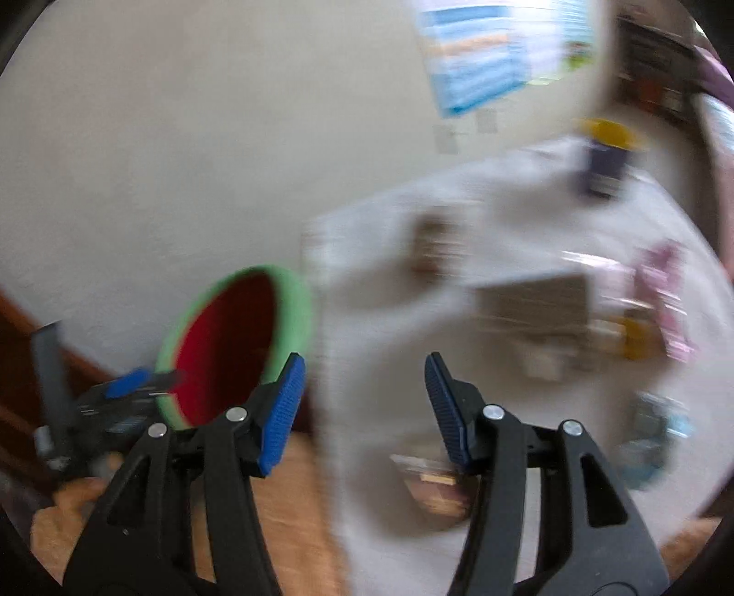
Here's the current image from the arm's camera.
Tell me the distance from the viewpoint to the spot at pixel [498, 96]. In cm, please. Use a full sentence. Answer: The distance from the camera to the spot at pixel [498, 96] is 60.5 cm.
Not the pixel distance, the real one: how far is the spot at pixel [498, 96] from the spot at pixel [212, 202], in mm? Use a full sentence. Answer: The actual distance between the spot at pixel [498, 96] and the spot at pixel [212, 202] is close to 785 mm.
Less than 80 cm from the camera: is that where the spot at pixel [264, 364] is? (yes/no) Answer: yes
